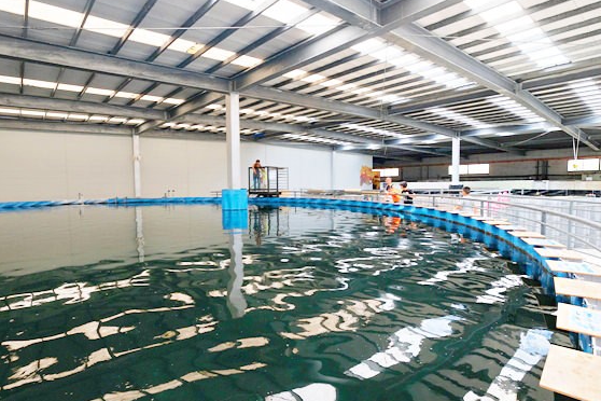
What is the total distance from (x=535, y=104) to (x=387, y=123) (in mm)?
8255

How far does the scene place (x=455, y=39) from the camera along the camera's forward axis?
995 cm

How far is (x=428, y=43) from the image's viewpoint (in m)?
9.64

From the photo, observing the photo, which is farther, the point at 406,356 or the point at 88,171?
the point at 88,171

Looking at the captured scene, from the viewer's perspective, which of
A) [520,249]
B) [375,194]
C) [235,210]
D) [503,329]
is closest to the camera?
[503,329]

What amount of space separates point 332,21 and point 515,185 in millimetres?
19661

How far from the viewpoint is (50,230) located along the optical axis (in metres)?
9.74

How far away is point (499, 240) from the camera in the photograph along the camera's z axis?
8380mm

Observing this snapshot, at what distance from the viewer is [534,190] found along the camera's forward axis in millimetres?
20975

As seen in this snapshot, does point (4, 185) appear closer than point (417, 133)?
Yes

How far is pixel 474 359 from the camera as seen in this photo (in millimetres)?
2756

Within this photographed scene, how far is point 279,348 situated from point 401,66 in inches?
458

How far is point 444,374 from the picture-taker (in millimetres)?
2526

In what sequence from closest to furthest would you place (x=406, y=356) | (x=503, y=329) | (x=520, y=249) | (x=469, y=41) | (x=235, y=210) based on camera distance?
(x=406, y=356) → (x=503, y=329) → (x=520, y=249) → (x=469, y=41) → (x=235, y=210)

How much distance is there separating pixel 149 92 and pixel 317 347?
15553 mm

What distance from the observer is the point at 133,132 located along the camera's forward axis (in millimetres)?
22289

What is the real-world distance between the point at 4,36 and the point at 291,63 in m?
8.04

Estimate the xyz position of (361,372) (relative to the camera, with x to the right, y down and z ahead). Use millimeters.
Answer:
(439, 1263, 2518)

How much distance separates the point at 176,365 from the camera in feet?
8.29

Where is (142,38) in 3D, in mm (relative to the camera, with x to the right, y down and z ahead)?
(-4598, -4702, 9618)

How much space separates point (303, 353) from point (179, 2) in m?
8.27

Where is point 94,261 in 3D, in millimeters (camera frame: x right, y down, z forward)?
(-3748, 1104, 5902)

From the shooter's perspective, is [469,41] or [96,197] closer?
[469,41]
